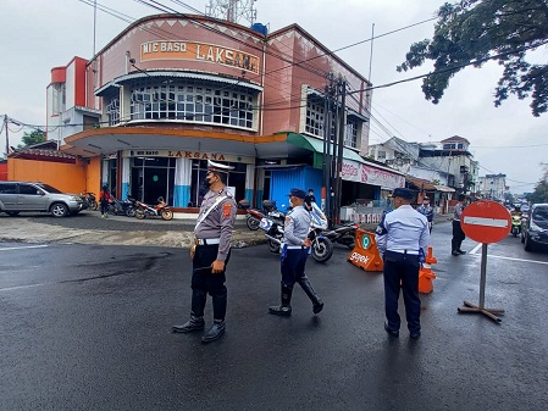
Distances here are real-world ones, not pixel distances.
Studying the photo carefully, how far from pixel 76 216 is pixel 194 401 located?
15.9m

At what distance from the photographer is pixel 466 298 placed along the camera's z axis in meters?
5.82

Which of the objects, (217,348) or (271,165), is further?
(271,165)

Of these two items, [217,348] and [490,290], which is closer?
[217,348]

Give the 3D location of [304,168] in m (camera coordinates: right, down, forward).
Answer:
(1.40, -1.70, 16.26)

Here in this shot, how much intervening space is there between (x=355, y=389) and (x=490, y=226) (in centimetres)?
360

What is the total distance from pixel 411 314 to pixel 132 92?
16984mm

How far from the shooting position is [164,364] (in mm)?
3121

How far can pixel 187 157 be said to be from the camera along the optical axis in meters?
16.0

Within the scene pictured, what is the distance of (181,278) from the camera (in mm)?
6191

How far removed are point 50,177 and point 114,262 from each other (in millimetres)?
19661

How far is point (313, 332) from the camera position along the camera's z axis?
159 inches

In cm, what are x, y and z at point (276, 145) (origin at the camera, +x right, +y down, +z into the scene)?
(9, -268, 1566)

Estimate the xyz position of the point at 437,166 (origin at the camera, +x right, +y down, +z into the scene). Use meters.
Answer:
(23.46, -5.63, 50.91)

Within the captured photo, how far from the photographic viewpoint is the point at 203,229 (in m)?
3.79

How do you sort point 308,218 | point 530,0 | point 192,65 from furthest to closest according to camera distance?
1. point 192,65
2. point 530,0
3. point 308,218

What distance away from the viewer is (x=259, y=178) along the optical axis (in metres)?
18.1

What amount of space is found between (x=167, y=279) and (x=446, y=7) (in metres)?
13.2

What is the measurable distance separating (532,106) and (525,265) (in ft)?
26.3

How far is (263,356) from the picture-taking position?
3370 millimetres

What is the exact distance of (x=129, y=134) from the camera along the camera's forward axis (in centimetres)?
1464

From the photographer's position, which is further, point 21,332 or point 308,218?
point 308,218

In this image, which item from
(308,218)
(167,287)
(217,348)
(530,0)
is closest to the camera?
(217,348)
